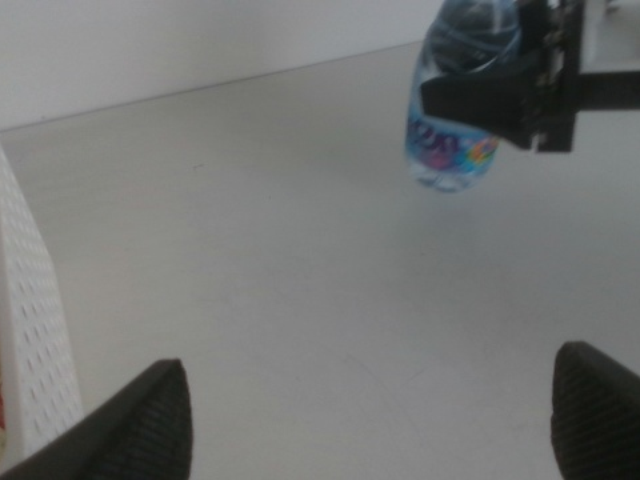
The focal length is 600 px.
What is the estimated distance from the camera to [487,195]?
470 millimetres

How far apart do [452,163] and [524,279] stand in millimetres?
95

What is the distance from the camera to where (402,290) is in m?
0.409

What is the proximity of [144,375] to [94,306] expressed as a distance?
1.092ft

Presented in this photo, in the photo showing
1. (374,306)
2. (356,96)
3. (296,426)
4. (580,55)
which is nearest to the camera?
(580,55)

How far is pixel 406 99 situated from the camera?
0.571 m

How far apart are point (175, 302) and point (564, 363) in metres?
0.339

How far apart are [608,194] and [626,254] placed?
6.5 centimetres

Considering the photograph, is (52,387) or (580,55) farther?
(580,55)

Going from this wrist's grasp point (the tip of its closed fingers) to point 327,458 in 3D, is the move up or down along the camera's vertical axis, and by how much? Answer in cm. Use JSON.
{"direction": "down", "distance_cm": 9.0}

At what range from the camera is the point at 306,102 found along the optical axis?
0.577 metres

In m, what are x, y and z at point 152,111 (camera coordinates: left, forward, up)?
(0.156, 0.581, 0.121)

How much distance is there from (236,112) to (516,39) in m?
0.302

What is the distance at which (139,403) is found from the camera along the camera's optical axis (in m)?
0.097

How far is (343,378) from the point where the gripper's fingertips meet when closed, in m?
0.252

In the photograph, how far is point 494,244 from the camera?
1.419 ft

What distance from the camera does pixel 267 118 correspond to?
0.563 m

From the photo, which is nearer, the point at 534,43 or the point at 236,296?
the point at 534,43

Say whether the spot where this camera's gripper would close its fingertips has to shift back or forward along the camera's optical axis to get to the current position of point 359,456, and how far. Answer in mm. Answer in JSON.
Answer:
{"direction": "forward", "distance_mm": 211}

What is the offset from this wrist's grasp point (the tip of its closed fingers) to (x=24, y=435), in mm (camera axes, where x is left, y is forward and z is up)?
(106, 81, -33)

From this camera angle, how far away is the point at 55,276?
0.437 m

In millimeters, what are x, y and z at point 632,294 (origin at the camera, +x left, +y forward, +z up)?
(-209, 392, -36)

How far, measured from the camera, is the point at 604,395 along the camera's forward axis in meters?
0.093

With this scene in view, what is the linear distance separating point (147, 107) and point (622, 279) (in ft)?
1.440

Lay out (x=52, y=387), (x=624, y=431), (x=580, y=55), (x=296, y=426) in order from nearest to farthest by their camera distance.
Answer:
1. (x=624, y=431)
2. (x=52, y=387)
3. (x=580, y=55)
4. (x=296, y=426)

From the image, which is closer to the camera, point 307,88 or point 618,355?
point 618,355

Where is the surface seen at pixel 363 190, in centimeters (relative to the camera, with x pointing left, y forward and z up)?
(-3.5, 48.4, 4.0)
